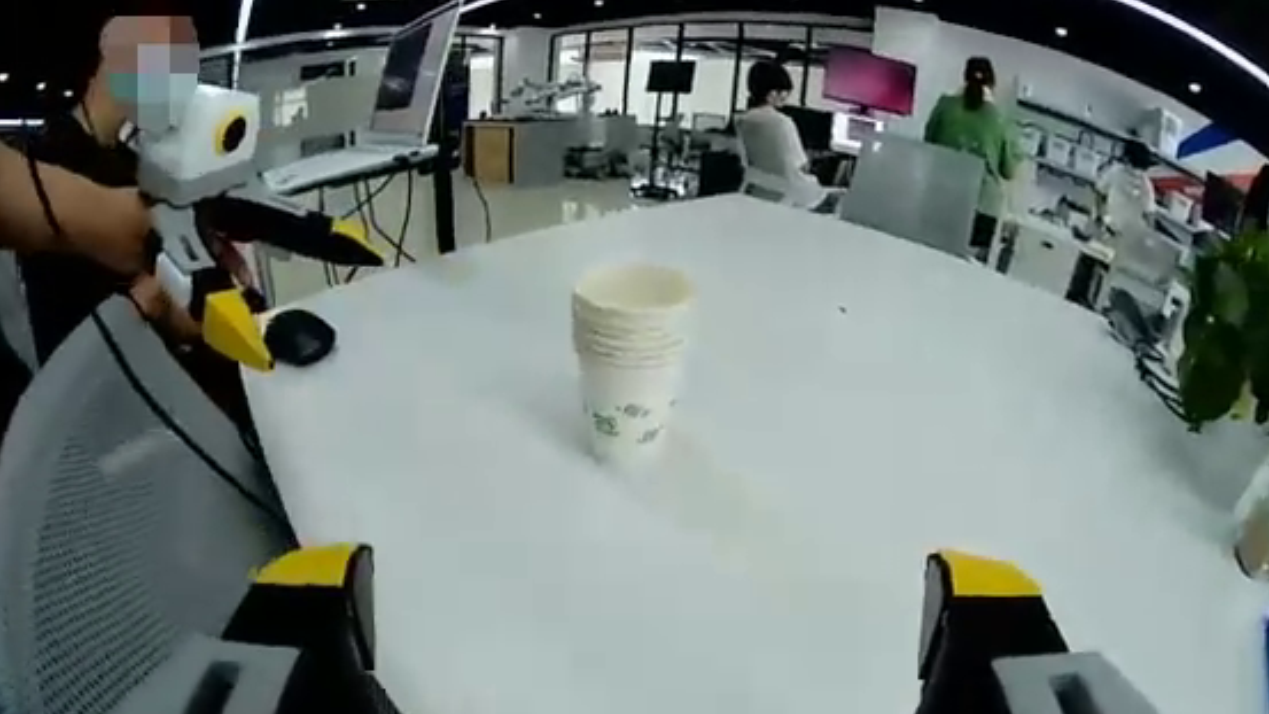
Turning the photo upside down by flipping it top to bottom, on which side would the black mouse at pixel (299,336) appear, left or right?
left
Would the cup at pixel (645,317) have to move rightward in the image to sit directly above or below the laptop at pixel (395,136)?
no
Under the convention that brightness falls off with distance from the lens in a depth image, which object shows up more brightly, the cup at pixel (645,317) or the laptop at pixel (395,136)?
the cup
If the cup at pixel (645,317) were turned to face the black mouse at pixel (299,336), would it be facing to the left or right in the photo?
left
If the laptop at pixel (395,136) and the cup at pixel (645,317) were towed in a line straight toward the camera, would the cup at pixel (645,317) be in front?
yes
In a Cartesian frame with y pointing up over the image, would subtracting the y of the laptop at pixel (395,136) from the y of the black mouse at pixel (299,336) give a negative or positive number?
negative
